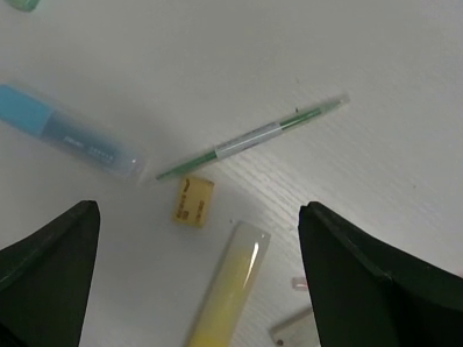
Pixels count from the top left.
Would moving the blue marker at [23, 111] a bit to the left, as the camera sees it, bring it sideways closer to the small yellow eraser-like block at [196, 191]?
no

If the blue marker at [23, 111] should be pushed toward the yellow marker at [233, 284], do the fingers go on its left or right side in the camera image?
left

